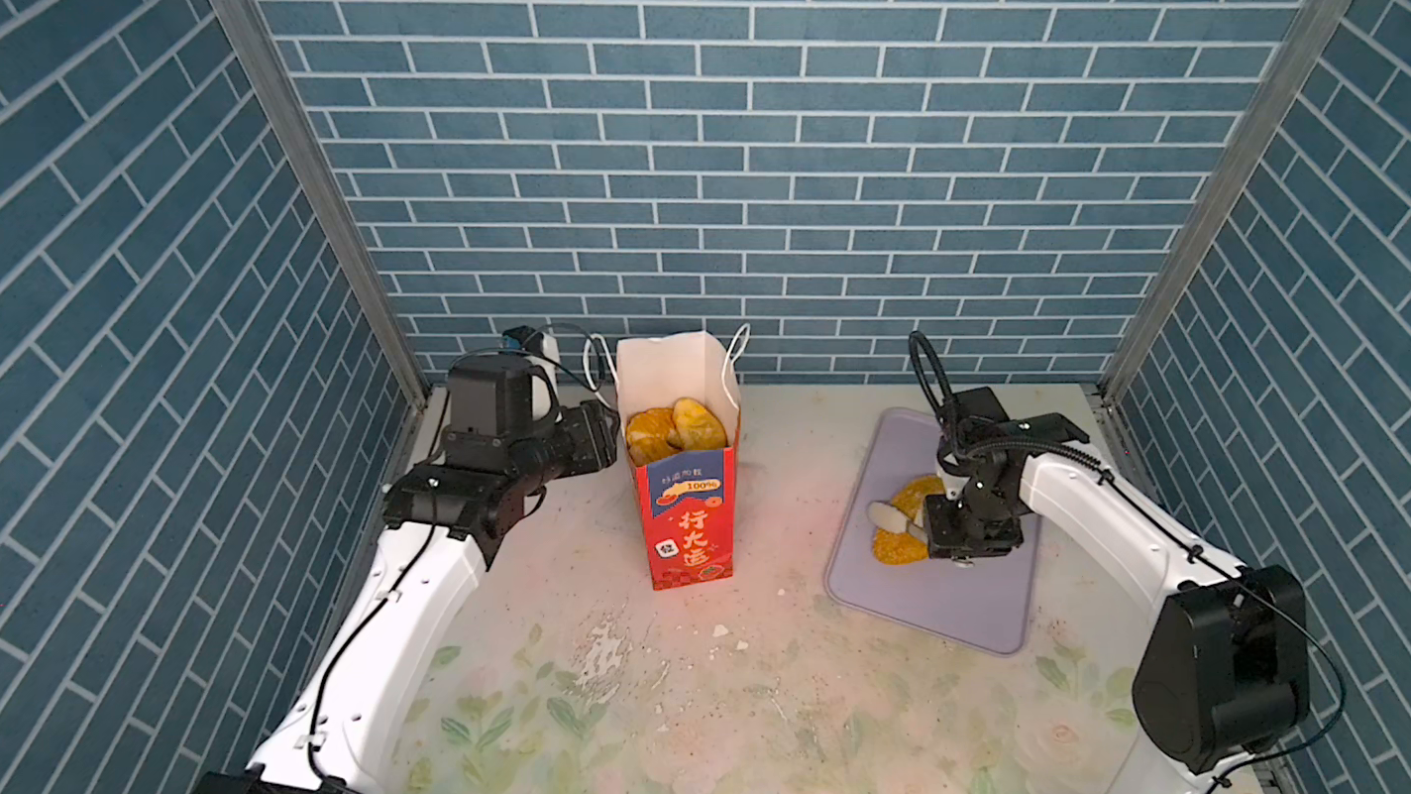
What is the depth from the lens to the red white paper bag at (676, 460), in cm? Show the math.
True span: about 33.1 cm
Edge pixels: (666, 335), (686, 586)
Apparent span = sqrt((686 - 666)^2 + (586 - 335)^2) = 252 px
Focal length: about 730 px
Distance = focal length * true span / apparent span = 730 * 33.1 / 252 = 95.9 cm
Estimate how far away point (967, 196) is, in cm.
101.6
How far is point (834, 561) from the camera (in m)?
1.019
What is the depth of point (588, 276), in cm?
111.3
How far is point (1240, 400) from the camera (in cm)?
96.8
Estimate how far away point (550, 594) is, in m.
0.998
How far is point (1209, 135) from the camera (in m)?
0.950
